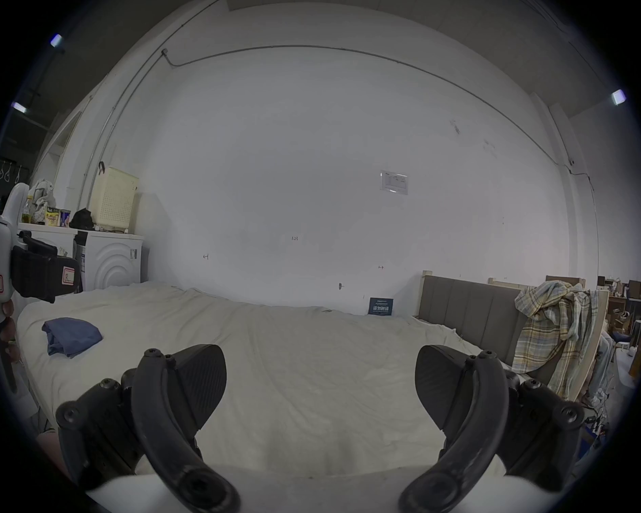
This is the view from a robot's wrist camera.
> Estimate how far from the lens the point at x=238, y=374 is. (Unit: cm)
43.1 centimeters or so.
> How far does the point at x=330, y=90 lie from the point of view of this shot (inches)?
It's about 50.7 inches away.
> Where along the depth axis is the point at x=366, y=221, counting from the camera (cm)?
It's about 129.4 centimeters away.
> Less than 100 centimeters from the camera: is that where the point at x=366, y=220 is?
No
